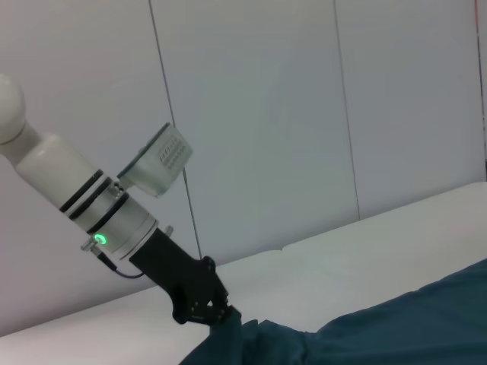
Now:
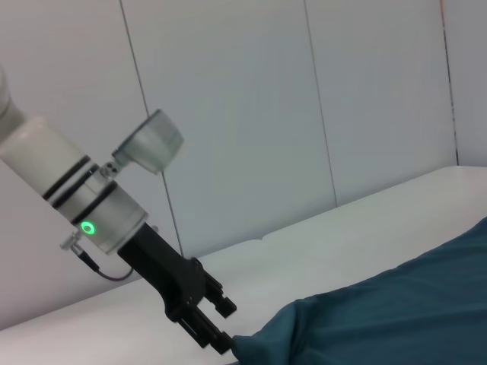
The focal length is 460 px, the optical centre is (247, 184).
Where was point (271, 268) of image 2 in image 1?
[288, 281]
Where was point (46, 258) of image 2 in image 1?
[66, 258]
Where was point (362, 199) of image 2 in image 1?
[386, 212]
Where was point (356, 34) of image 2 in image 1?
[388, 43]
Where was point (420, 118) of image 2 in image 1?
[450, 131]
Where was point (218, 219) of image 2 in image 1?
[237, 226]
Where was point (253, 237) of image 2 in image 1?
[272, 246]
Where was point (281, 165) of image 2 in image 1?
[304, 174]
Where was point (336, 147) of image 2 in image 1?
[362, 158]
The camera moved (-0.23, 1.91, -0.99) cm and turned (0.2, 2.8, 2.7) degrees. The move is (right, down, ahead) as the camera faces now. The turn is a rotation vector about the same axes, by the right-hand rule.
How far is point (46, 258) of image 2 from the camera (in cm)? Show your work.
Match in image 1: (66, 258)
Lens distortion: small
With the camera's turn undone = (66, 258) rotated by (-0.2, -2.8, -2.7) degrees = (43, 270)
Disparity in y = 270 - 258 = 12 px
Pixels from centre = 270 - 184 = 86 px
Depth = (focal length × move down - pixels from centre × move ahead) / disparity = (460 × 1.91 - 86 × (-0.99)) / 12 = (878.6 - (-85.14)) / 12 = 963.74 / 12 = 80.3 cm
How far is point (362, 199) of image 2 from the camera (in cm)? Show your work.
Match in image 1: (386, 212)
Lens distortion: small
With the camera's turn undone = (386, 212) rotated by (-0.2, -2.8, -2.7) degrees = (363, 207)
Disparity in y = 207 - 199 = 8 px, too small to triangulate
Depth ≈ 109.0 cm
